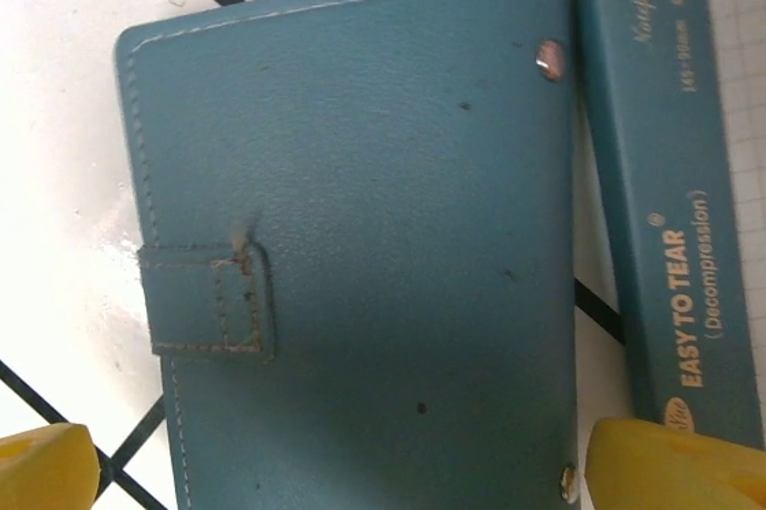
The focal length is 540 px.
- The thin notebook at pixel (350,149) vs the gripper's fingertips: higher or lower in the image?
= Higher
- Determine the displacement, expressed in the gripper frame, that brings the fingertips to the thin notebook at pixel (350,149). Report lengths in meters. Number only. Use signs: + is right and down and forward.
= (+0.002, -0.047, +0.019)
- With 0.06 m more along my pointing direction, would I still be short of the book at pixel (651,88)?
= No
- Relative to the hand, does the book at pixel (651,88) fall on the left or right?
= right
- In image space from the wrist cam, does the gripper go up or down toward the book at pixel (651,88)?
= up
